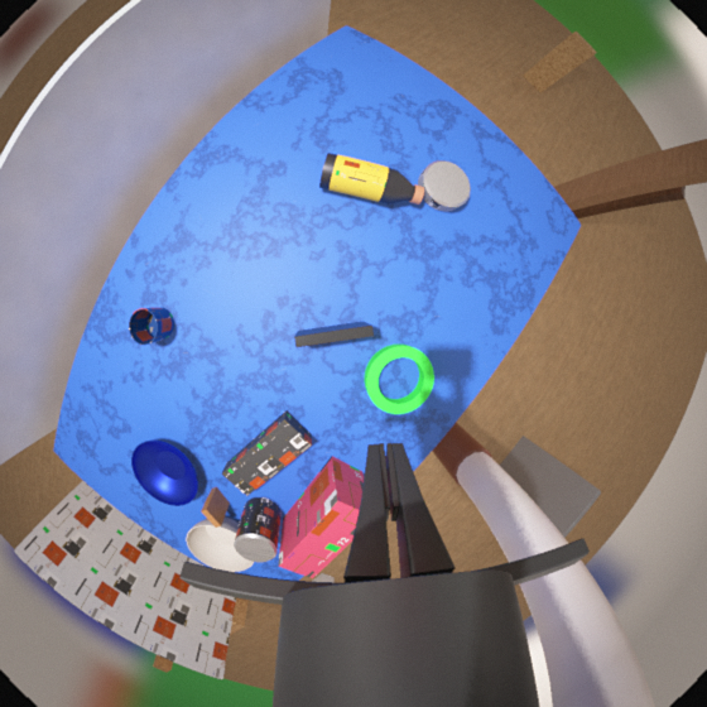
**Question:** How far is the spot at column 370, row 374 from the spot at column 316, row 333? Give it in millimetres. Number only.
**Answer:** 118

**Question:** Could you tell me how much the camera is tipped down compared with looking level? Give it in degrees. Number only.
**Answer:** 77

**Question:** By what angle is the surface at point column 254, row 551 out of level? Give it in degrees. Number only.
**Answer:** 0

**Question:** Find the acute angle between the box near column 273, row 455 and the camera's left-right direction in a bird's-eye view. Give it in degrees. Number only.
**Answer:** 41

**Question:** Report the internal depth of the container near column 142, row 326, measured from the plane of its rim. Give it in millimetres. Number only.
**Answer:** 57

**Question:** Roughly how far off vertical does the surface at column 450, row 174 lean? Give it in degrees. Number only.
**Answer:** 90

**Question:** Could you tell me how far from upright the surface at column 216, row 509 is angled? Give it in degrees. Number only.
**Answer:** 1

